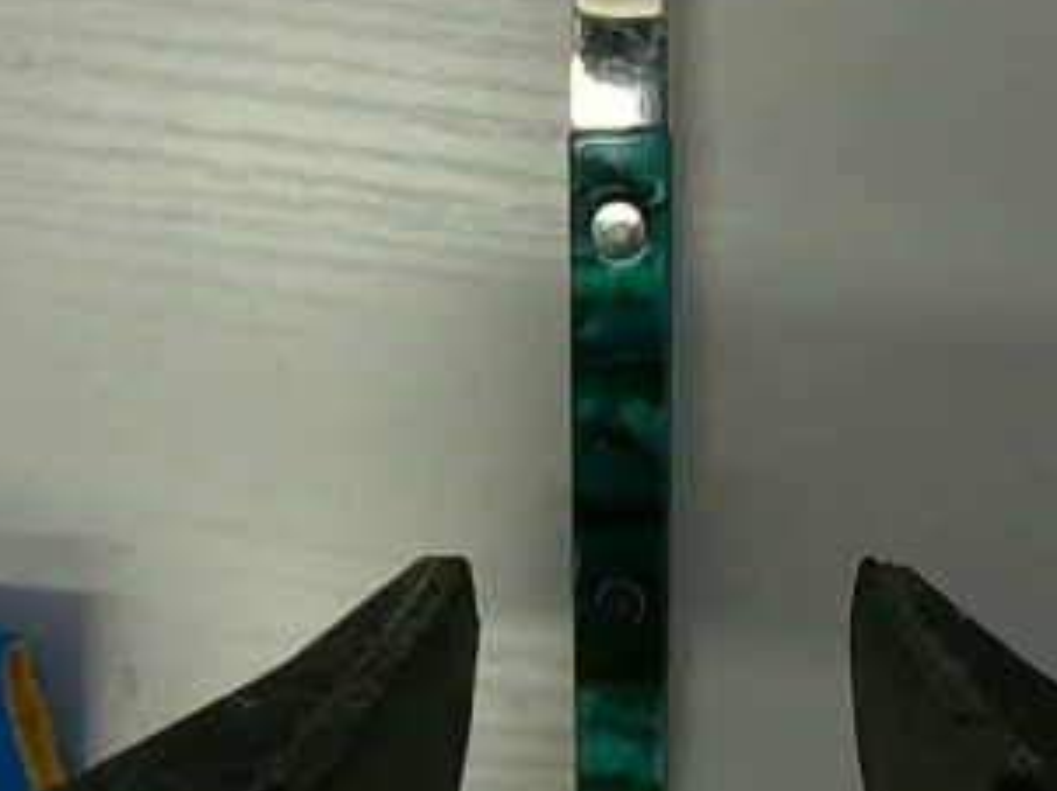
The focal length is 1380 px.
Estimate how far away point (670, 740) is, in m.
0.18
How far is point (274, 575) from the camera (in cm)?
18.1
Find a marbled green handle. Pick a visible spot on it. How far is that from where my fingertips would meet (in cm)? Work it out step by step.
Where the fingertips would meet: at (656, 587), depth ≈ 14.9 cm
Marbled green handle: at (617, 169), depth ≈ 16.3 cm
Forward = object depth - fingertip depth = 16.3 - 14.9 = 1.4 cm
Right of the fingertips ≈ -0.5 cm
Down from the fingertips ≈ -4.7 cm
Distance = √(forward² + right² + down²) = √(1.4² + (-0.5)² + (-4.7)²) = 4.9 cm
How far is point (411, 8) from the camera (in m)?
0.17
